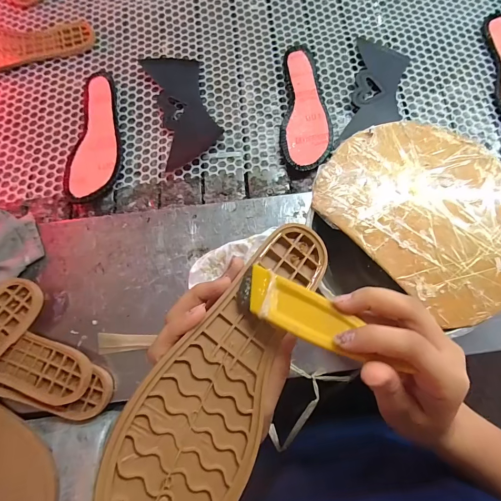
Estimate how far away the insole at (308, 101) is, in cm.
50.6
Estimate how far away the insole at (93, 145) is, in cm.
49.4
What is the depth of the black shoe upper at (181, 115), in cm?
51.2
